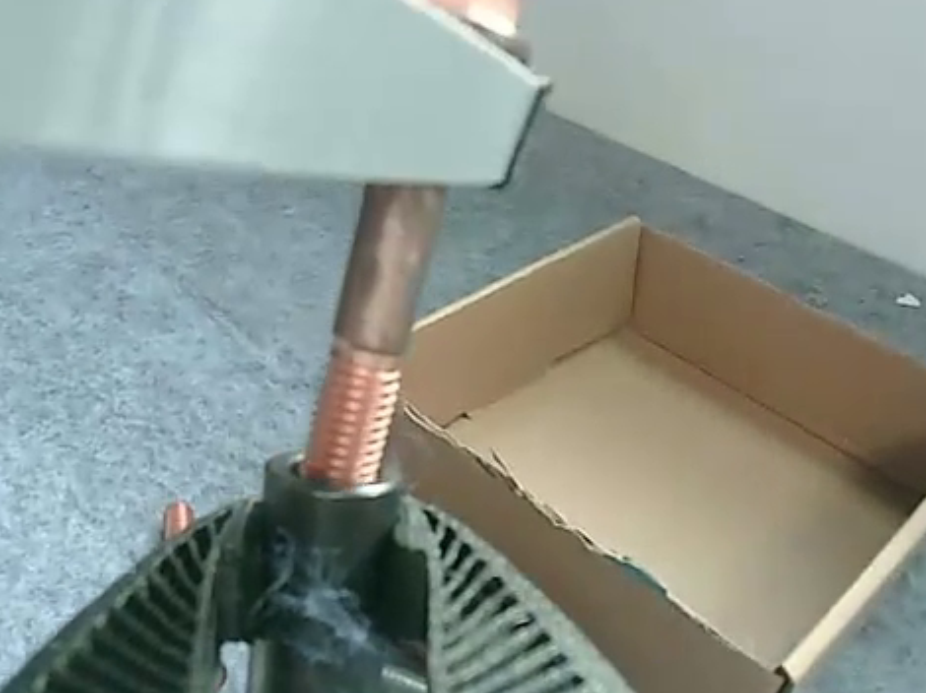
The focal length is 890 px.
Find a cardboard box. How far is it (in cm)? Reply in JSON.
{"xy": [700, 459], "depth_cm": 32.8}
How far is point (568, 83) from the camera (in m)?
0.556
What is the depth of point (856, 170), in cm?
44.5
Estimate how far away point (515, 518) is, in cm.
25.3
